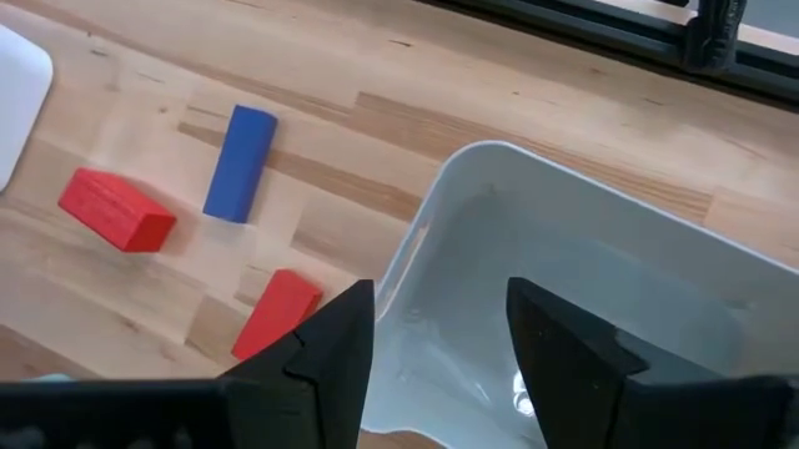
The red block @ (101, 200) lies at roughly 258 mm from the camera.
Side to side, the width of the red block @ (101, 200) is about 37 mm.
